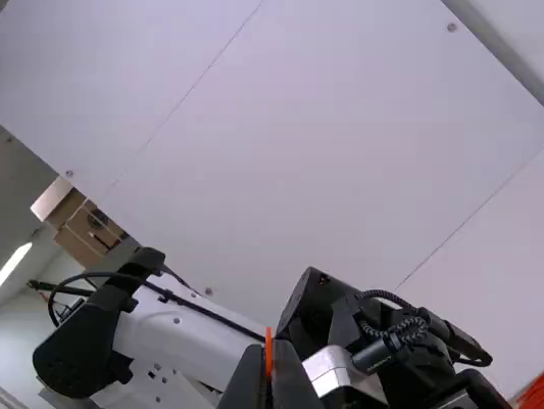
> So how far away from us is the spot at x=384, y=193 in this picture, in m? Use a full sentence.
The estimated depth of the spot at x=384, y=193 from the camera is 0.827 metres.
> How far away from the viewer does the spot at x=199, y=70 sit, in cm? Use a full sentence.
The range from the camera to the spot at x=199, y=70 is 80.5 centimetres.
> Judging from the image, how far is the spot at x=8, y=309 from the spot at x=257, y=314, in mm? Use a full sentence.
Between the spot at x=8, y=309 and the spot at x=257, y=314, the distance is 4941 millimetres.
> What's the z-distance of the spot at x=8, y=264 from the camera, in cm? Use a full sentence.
The camera sees the spot at x=8, y=264 at a depth of 415.7 centimetres.
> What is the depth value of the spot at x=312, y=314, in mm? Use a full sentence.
From where the picture was taken, the spot at x=312, y=314 is about 277 millimetres away.
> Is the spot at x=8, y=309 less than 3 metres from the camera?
no
